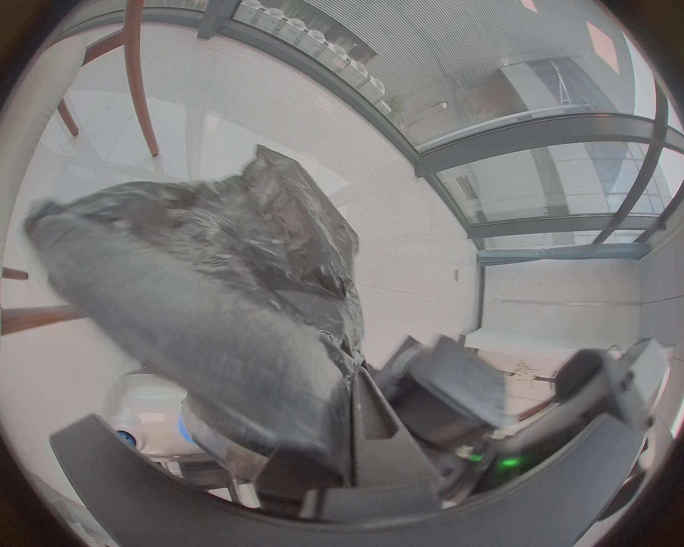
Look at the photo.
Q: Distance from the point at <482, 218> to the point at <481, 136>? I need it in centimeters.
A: 132.5 centimeters
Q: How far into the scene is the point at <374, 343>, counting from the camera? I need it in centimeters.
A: 86.1 centimeters
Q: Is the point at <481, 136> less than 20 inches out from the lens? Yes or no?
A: no
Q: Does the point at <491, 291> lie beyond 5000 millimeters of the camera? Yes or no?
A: no
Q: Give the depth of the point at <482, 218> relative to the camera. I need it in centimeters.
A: 185.0 centimeters
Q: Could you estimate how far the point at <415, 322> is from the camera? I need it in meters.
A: 1.143 meters
